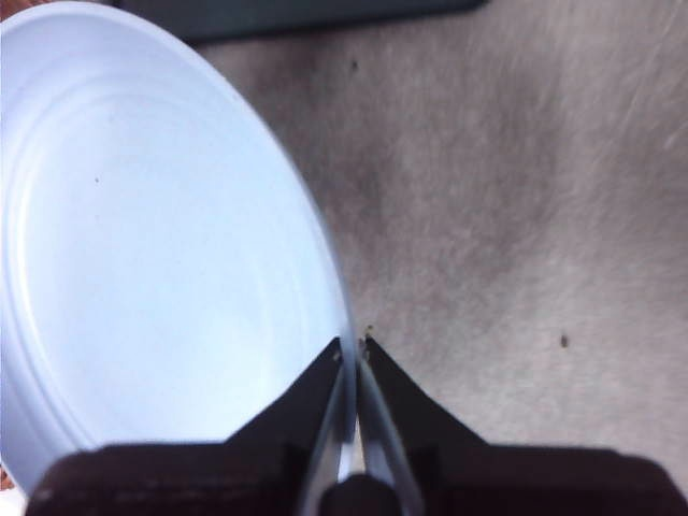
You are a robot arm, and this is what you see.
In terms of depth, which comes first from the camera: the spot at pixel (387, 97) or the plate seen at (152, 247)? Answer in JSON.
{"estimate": "plate seen at (152, 247)"}

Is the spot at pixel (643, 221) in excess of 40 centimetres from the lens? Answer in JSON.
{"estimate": false}

